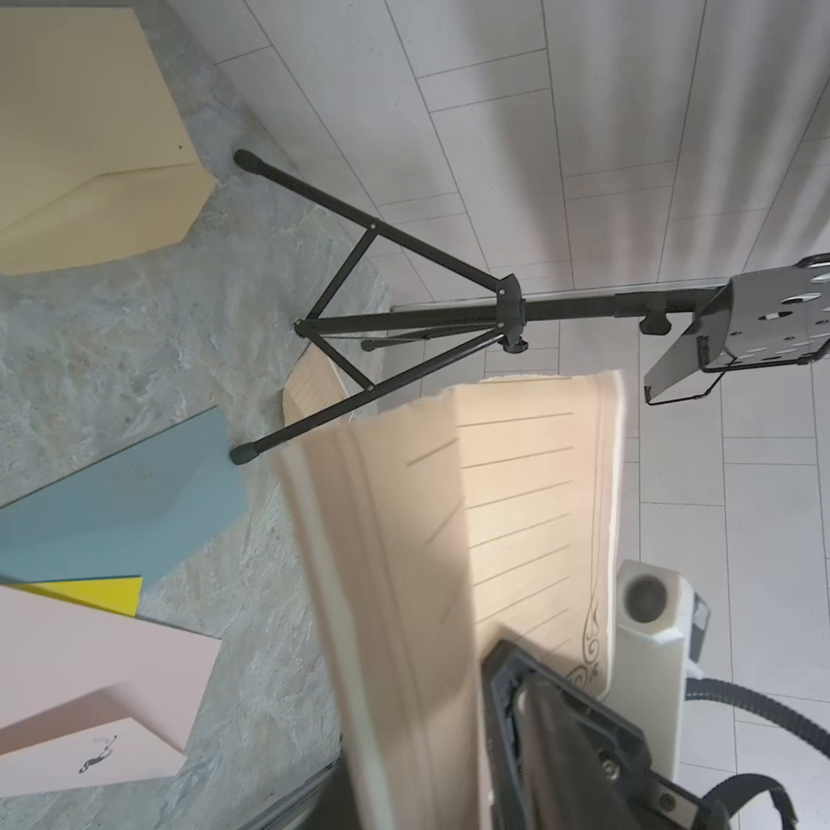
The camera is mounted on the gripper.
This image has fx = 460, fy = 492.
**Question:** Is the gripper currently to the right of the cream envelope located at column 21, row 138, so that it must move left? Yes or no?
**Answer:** yes

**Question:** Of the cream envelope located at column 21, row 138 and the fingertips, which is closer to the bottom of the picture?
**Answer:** the fingertips

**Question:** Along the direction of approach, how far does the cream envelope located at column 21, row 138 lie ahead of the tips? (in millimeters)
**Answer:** 292 millimeters

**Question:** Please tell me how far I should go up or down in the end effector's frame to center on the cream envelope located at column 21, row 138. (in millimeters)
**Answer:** 115 millimeters up

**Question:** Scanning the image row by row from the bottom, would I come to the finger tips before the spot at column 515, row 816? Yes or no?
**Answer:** no

